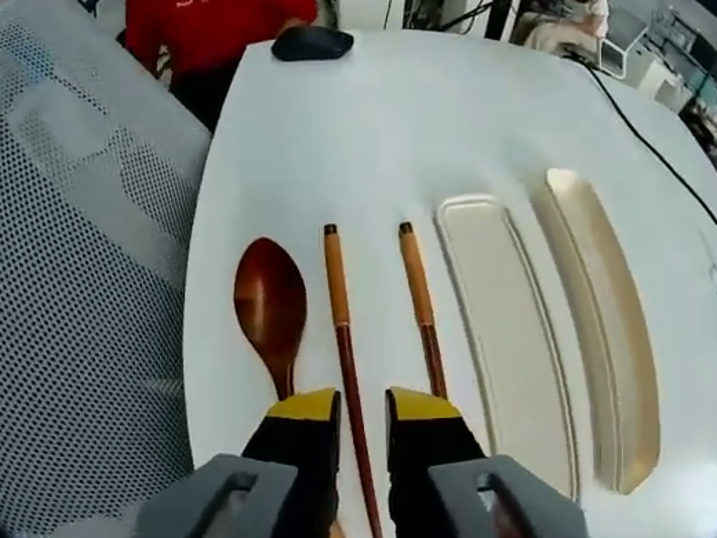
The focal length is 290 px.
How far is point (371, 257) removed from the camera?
17.0cm

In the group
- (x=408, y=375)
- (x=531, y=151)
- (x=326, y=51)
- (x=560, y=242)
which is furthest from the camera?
(x=326, y=51)

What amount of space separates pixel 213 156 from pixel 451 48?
1.092 ft

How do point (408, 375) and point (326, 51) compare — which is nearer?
point (408, 375)

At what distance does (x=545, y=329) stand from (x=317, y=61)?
343mm

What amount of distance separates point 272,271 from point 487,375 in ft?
0.422

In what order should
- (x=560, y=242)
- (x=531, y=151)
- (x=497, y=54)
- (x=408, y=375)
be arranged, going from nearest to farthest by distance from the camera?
(x=408, y=375) < (x=560, y=242) < (x=531, y=151) < (x=497, y=54)

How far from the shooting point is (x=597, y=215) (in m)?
0.163

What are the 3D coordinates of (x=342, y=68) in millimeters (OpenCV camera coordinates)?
(-17, -218, 264)

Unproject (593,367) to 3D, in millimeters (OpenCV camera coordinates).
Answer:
(149, 64, 133)

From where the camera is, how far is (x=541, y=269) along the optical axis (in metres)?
0.165

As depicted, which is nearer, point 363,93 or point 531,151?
point 531,151

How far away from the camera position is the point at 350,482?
11.9 centimetres

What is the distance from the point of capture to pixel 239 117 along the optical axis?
230 millimetres

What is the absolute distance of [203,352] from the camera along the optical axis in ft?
0.480

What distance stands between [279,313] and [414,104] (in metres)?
0.216

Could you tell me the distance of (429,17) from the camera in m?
1.606

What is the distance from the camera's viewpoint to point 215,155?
21.0 centimetres

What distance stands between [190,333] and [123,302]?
49mm

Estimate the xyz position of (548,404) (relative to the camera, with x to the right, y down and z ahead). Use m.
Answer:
(0.110, 0.080, 0.131)

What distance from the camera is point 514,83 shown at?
0.266m

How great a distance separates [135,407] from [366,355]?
0.470ft

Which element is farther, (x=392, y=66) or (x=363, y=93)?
(x=392, y=66)
